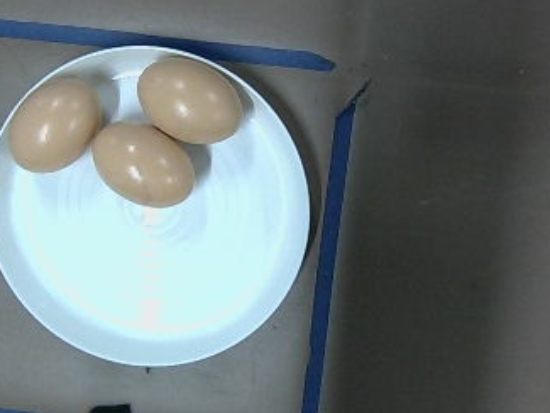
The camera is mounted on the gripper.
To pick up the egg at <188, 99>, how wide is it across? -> Around 5.2cm.
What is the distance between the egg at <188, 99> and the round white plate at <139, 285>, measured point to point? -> Around 12.3cm.
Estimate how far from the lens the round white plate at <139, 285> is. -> Around 45.8cm.
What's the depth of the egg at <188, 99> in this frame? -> Around 40.4cm.
